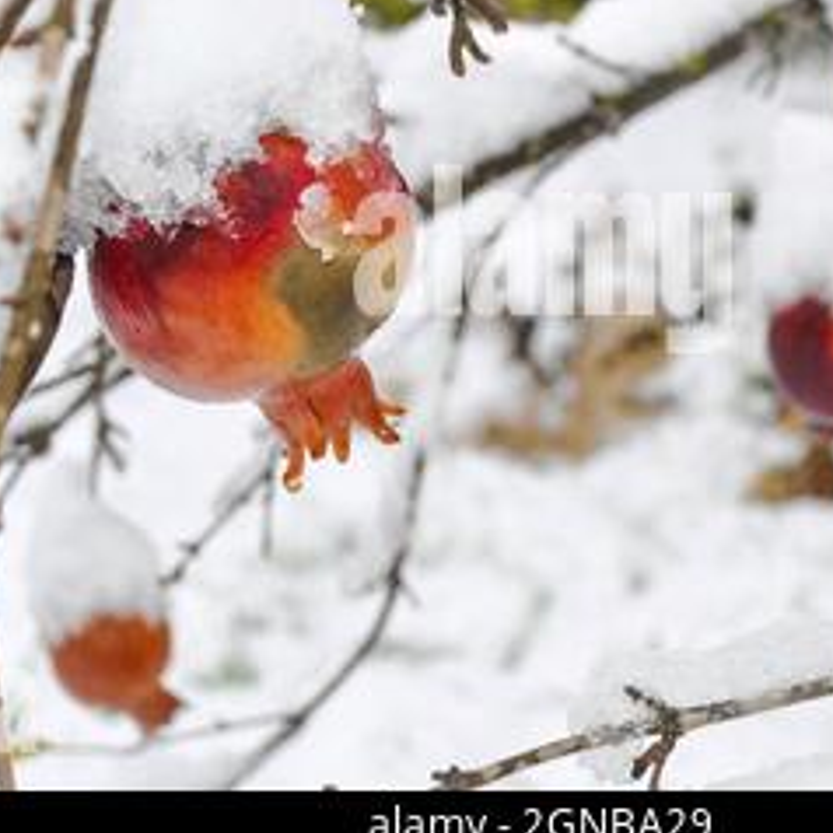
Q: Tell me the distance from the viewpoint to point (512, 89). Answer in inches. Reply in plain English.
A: Point (512, 89) has a depth from the camera of 42.9 in.
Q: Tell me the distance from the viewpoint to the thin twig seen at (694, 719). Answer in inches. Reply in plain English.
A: The thin twig seen at (694, 719) has a depth from the camera of 27.7 in.
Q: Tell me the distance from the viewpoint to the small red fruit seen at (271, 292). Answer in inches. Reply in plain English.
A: The small red fruit seen at (271, 292) has a depth from the camera of 25.8 in.
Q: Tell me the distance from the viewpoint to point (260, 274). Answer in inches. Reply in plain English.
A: Point (260, 274) has a depth from the camera of 25.8 in.
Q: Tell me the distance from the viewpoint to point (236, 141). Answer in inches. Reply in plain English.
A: Point (236, 141) has a depth from the camera of 25.6 in.
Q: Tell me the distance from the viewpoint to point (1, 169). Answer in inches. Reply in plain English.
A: Point (1, 169) has a depth from the camera of 22.6 in.
